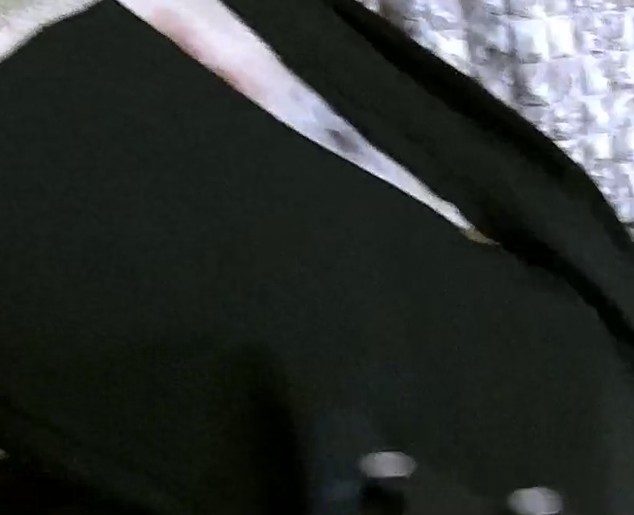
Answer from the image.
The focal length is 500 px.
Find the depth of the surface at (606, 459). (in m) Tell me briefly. It's about 0.200 m away.
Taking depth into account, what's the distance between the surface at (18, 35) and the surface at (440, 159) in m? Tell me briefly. 0.213 m
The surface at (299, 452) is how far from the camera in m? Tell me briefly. Roughly 0.120 m.
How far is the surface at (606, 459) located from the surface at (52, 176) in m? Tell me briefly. Around 0.259 m.
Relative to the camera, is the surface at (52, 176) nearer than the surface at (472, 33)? Yes
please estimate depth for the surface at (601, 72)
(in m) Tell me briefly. The surface at (601, 72) sits about 0.343 m away.
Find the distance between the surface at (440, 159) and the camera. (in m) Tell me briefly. Roughly 0.263 m from the viewpoint.
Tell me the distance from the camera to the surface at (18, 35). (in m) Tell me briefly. I'd estimate 0.119 m.
